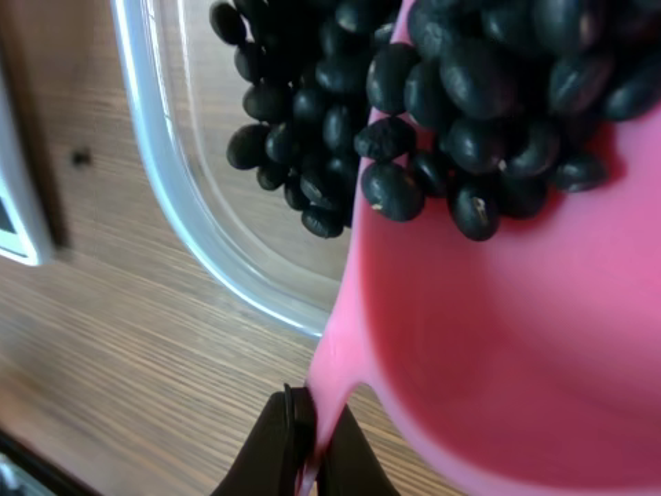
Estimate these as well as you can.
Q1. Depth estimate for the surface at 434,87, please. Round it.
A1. Approx. 8 centimeters

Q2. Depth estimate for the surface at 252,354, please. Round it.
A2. Approx. 22 centimeters

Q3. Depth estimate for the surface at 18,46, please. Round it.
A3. Approx. 21 centimeters

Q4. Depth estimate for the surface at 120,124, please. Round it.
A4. Approx. 20 centimeters

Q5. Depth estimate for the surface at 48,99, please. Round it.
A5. Approx. 22 centimeters

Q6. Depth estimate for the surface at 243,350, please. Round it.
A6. Approx. 22 centimeters

